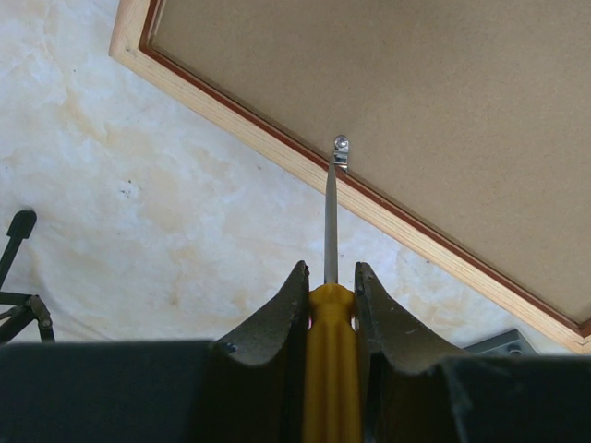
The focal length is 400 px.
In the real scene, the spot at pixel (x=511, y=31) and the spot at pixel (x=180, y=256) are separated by 25.8cm, point to point.
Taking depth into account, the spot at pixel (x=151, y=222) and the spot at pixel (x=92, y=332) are 17.4cm apart.
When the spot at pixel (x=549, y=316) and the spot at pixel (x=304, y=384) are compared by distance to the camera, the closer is the spot at pixel (x=304, y=384).
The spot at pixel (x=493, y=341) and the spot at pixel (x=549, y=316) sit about 5.2cm from each other.
